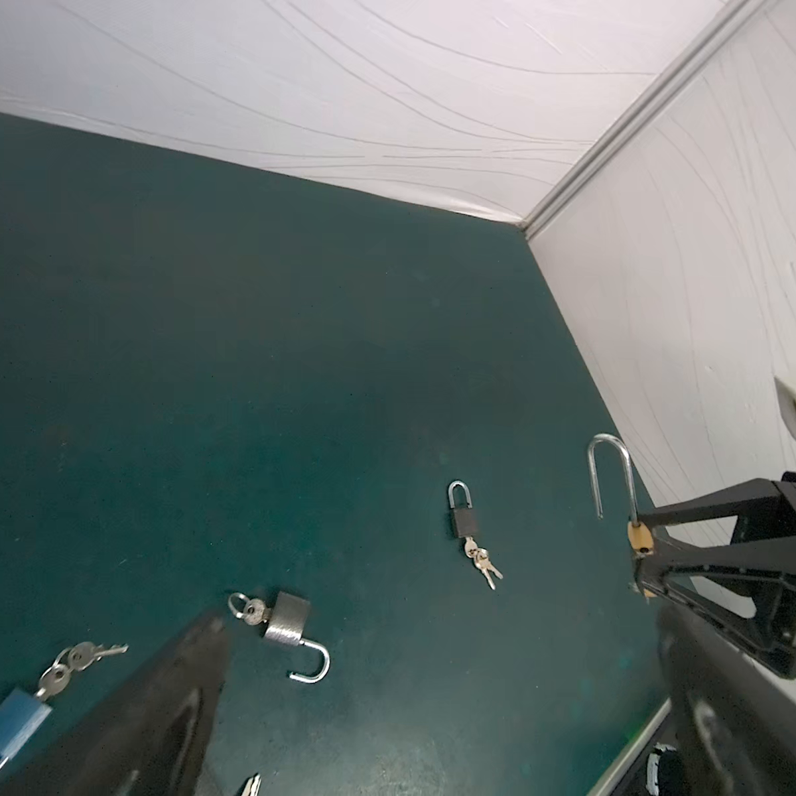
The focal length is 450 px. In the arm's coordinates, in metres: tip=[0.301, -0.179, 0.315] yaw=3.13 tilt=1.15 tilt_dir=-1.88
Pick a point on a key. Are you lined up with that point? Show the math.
Key: pixel (85, 653)
Where the gripper would land if it went straight down: (188, 688)
Error right in the image ~ -0.064 m
Error up in the image ~ 0.016 m
Image right, in the arm's axes = (cos(yaw), sin(yaw)) = (cos(3.13), sin(3.13)) = (-1.000, 0.012)
Image up, in the arm's axes = (-sin(yaw), cos(yaw)) = (-0.012, -1.000)
Move = error right * image right + error up * image up = -0.064 * (-1.000, 0.012) + 0.016 * (-0.012, -1.000) = (0.064, -0.017) m
Goal = tip + move = (0.301, -0.179) + (0.064, -0.017) = (0.365, -0.196) m
Length of the move = sqrt(0.064**2 + (-0.017)**2) = 0.066 m
Lined up (within 0.02 m)? 0.066 >= 0.02, so no
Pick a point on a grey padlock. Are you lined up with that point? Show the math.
Grey padlock: pixel (288, 615)
Where the gripper would land if it went straight down: (188, 688)
Error right in the image ~ 0.056 m
Error up in the image ~ 0.045 m
Image right, in the arm's axes = (cos(yaw), sin(yaw)) = (cos(3.13), sin(3.13)) = (-1.000, 0.012)
Image up, in the arm's axes = (-sin(yaw), cos(yaw)) = (-0.012, -1.000)
Move = error right * image right + error up * image up = 0.056 * (-1.000, 0.012) + 0.045 * (-0.012, -1.000) = (-0.057, -0.044) m
Goal = tip + move = (0.301, -0.179) + (-0.057, -0.044) = (0.244, -0.223) m
Length of the move = sqrt((-0.057)**2 + (-0.044)**2) = 0.072 m
Lined up (within 0.02 m)? 0.072 >= 0.02, so no
